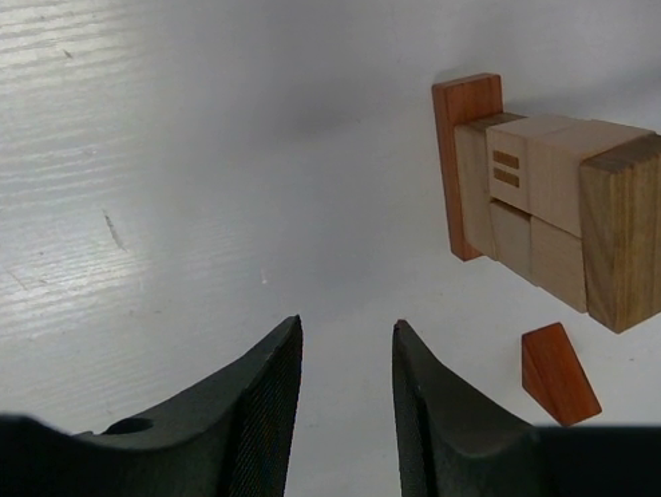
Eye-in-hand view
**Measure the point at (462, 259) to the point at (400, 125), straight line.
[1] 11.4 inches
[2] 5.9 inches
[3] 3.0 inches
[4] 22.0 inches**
[3]

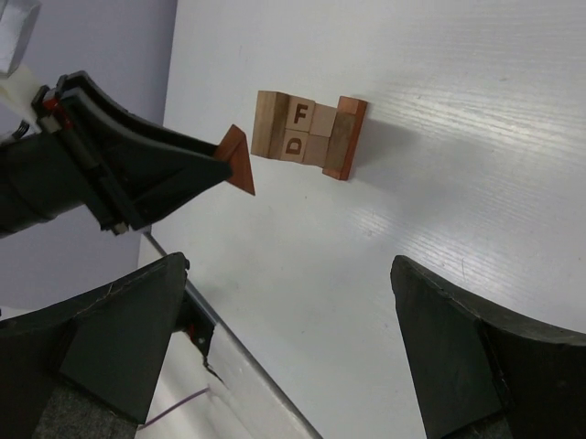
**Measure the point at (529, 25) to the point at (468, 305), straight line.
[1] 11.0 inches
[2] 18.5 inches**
[1]

